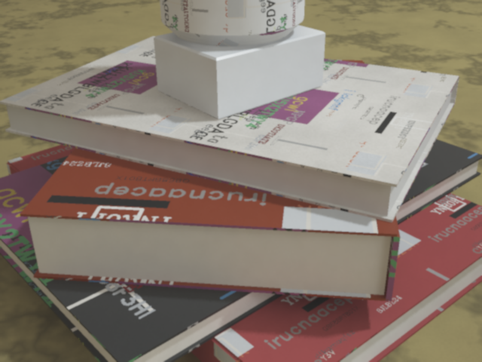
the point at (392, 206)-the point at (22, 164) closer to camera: the point at (392, 206)
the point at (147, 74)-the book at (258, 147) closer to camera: the book at (258, 147)
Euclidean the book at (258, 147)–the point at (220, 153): 1.5 centimeters
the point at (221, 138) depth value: 22.6 centimeters
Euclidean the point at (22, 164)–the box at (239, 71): 15.1 centimeters
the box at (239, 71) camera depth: 23.9 centimeters
